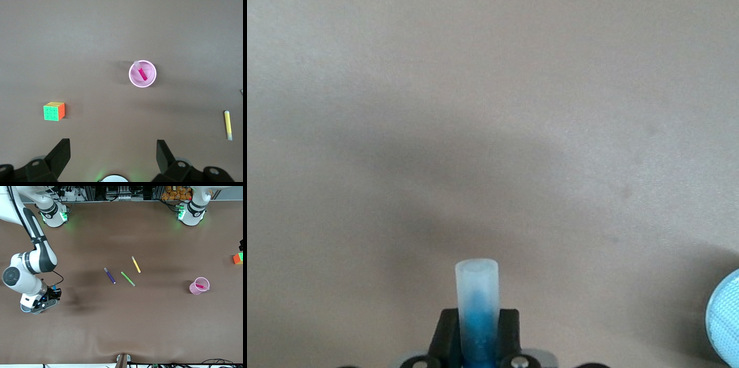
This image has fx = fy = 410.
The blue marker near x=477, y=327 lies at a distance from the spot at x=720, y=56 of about 243 mm.
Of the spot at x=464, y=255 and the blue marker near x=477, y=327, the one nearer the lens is the blue marker near x=477, y=327.
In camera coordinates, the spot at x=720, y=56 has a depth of 268 mm.
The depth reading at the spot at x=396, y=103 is 296 mm.
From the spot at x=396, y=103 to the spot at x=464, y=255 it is 121 mm.
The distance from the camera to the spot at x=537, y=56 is 282 mm.
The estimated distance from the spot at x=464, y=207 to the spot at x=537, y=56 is 119 mm.
